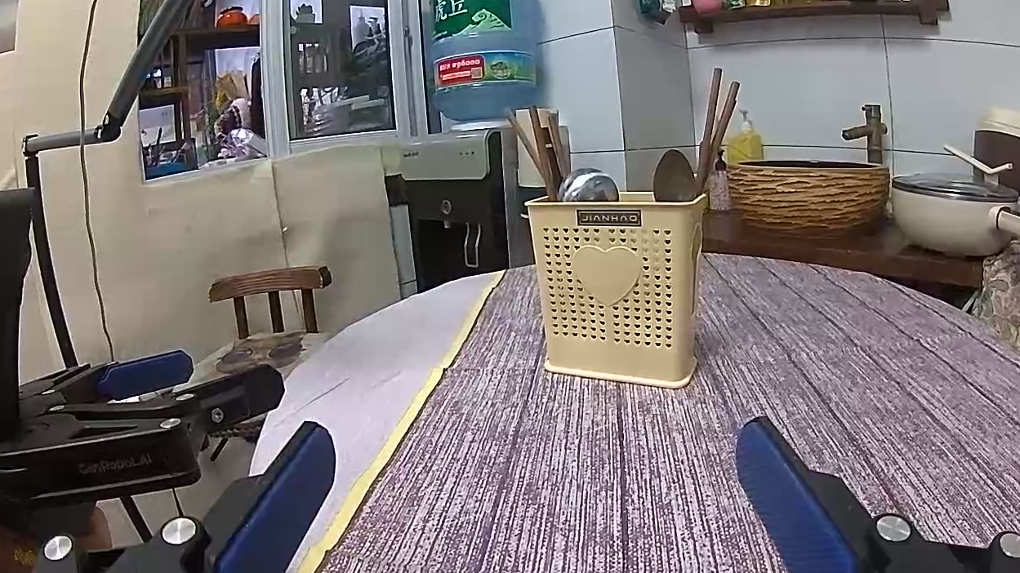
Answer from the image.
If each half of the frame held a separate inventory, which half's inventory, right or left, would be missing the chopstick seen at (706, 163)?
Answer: Left.
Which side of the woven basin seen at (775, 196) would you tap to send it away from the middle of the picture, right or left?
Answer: Left.
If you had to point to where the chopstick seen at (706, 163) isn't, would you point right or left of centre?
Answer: Left.
